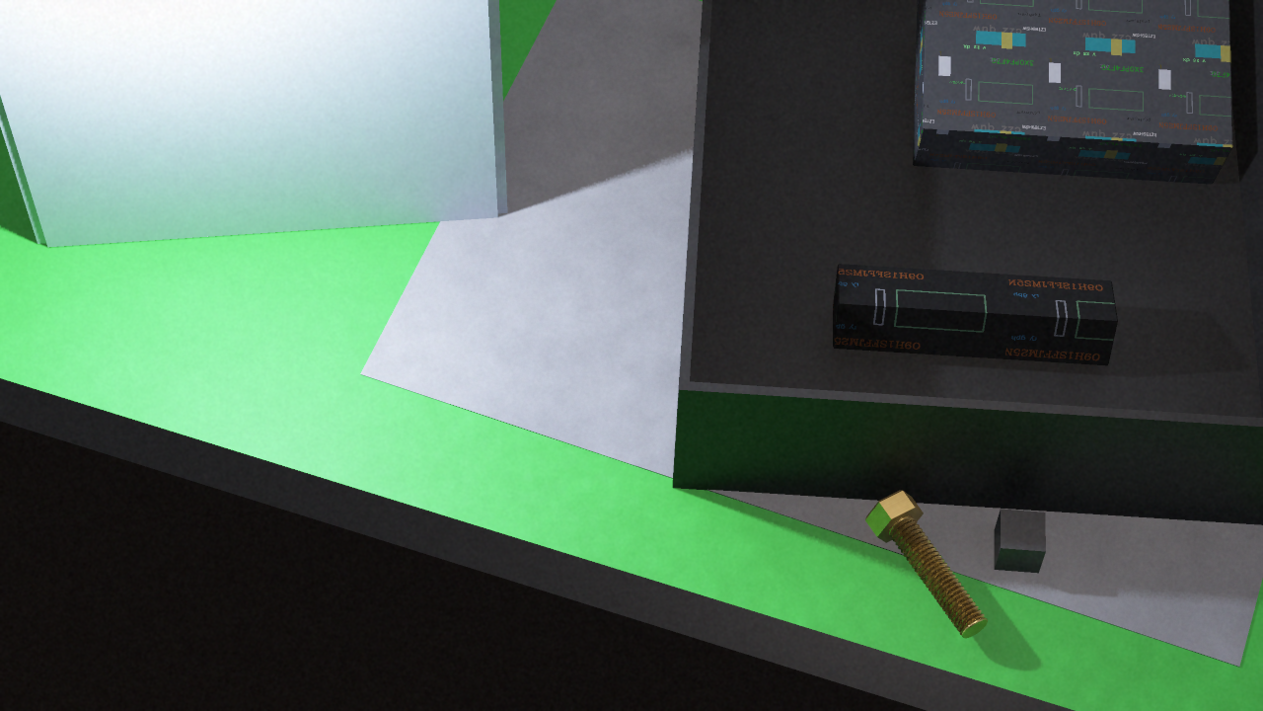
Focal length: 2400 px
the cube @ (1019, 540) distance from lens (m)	1.53
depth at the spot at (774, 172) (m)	1.72
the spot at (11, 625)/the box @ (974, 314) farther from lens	box @ (974, 314)
